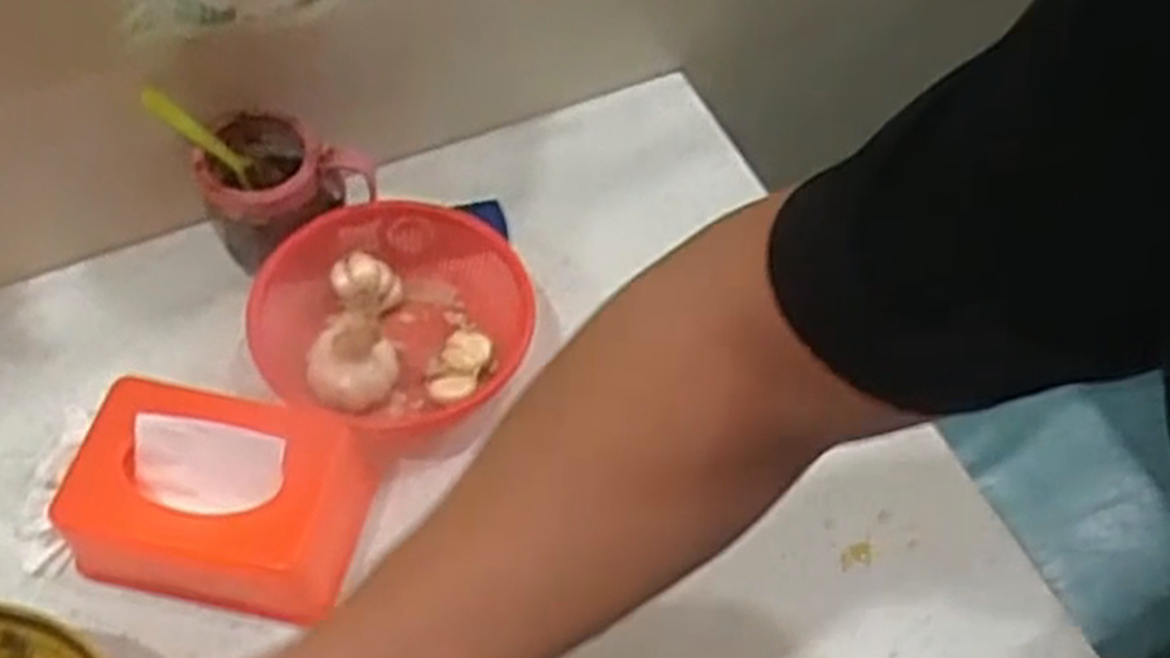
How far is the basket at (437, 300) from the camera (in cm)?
78.0
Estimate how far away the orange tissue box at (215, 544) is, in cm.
68.3
